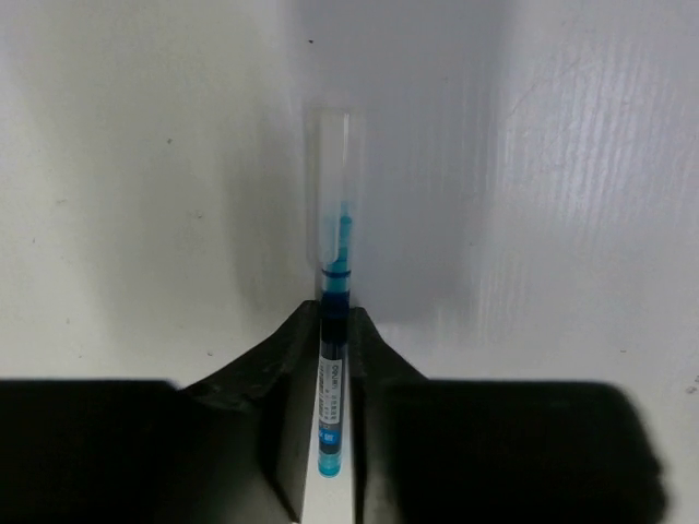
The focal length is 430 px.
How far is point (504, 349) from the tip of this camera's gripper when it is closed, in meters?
0.06

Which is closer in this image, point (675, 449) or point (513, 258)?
point (513, 258)

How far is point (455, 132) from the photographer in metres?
0.12

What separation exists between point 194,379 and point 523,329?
12.5 cm

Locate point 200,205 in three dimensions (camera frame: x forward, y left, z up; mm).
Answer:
(138, 48, 19)

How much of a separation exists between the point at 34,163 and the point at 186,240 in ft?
0.17

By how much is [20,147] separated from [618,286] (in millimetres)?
198

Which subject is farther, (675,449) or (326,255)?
(675,449)

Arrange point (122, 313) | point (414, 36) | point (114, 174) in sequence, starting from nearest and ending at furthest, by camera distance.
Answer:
point (414, 36), point (114, 174), point (122, 313)

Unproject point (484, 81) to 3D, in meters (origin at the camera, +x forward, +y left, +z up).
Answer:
(0.118, -0.037, 0.051)

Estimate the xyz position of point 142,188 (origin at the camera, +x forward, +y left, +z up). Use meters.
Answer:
(0.137, 0.067, 0.025)

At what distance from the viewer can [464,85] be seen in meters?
0.12

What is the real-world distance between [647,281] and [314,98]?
0.12 m

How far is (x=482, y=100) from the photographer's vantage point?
12.0 centimetres

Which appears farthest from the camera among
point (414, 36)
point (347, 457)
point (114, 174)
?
point (347, 457)

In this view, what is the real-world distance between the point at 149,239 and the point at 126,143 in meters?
0.03

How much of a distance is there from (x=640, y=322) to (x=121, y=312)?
0.18m

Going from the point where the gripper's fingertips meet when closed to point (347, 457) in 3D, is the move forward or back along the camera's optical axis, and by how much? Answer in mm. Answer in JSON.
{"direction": "forward", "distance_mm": 30}

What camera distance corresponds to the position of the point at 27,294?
15.7 cm

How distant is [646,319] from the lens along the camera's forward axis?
0.14 meters

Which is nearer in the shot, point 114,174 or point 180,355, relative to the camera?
point 114,174

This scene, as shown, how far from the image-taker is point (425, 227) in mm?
136

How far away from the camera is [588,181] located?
0.13 m

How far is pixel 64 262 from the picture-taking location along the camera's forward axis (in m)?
0.15

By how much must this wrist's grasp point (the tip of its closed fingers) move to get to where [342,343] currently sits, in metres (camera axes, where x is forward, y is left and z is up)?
(-0.001, -0.004, -0.010)

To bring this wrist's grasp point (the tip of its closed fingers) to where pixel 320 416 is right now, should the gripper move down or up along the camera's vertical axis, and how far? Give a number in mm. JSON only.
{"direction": "down", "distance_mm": 38}

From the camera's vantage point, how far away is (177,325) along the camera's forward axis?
0.16 m
